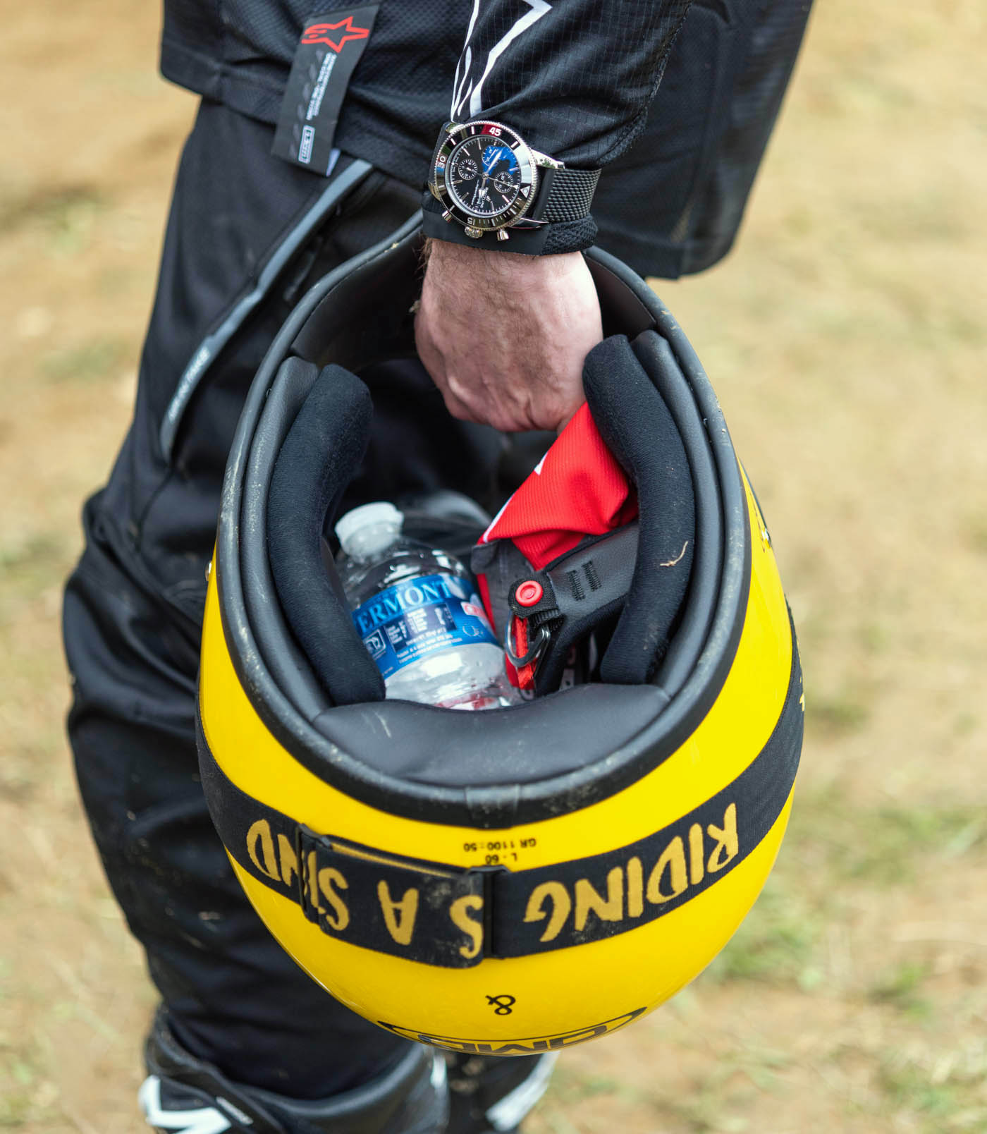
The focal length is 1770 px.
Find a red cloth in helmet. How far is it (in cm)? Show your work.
Location: (560, 512)
Edges: (507, 675), (598, 432)
Apparent size = √((598 - 507)² + (675 - 432)²) = 259 px
Actual size ≈ 10.7 cm
Distance from the camera = focal length × actual size / apparent size = 1770 × 10.7 / 259 = 73.1 cm
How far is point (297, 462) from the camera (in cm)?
71.0
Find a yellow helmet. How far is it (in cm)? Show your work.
Location: (500, 797)
Edges: (358, 259), (579, 1041)
Apparent size = √((579 - 358)² + (1041 - 259)²) = 813 px
Actual size ≈ 30.5 cm
Distance from the camera = focal length × actual size / apparent size = 1770 × 30.5 / 813 = 66.4 cm
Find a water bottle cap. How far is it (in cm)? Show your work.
Location: (367, 520)
Edges: (335, 532), (399, 509)
Apparent size = √((399 - 335)² + (532 - 509)²) = 68 px
Actual size ≈ 3.1 cm
Distance from the camera = focal length × actual size / apparent size = 1770 × 3.1 / 68 = 80.7 cm
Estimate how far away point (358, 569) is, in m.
0.825
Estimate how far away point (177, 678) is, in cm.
86.9
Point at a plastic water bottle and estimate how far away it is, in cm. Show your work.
Location: (419, 616)
Edges: (347, 514), (485, 706)
Apparent size = √((485 - 347)² + (706 - 514)²) = 236 px
Actual size ≈ 10.0 cm
Distance from the camera = focal length × actual size / apparent size = 1770 × 10.0 / 236 = 75.0 cm
